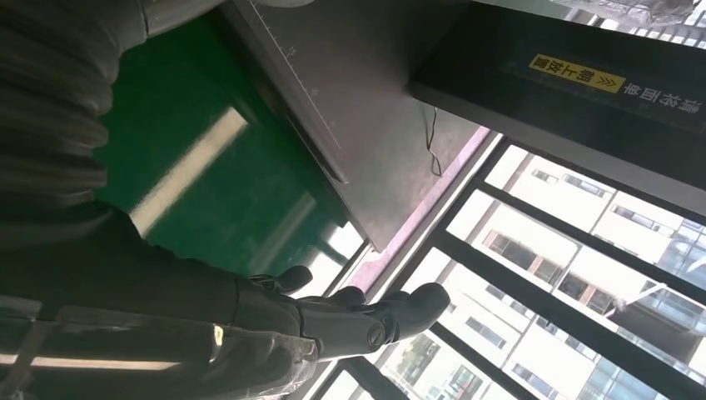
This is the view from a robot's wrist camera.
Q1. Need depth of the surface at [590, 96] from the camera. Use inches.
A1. Around 11.4 in.

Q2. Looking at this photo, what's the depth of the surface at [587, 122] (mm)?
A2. It's 282 mm away.

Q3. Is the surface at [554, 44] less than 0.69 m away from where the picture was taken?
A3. Yes.

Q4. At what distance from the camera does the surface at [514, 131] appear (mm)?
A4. 313 mm from the camera.

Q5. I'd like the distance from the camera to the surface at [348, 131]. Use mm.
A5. Its depth is about 332 mm.

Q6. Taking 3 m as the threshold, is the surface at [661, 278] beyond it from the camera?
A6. No.

